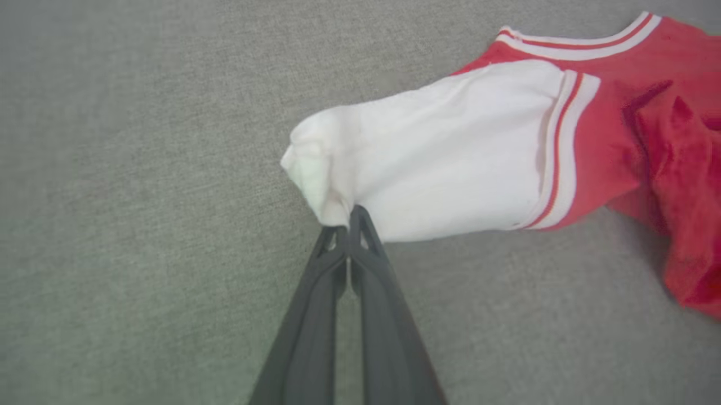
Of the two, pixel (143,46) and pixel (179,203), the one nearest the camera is pixel (179,203).
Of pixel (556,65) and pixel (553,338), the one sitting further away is pixel (556,65).
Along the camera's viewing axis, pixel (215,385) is 111 millimeters out.
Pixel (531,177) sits 136 millimeters from the camera.
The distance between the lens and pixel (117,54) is 158 millimeters.
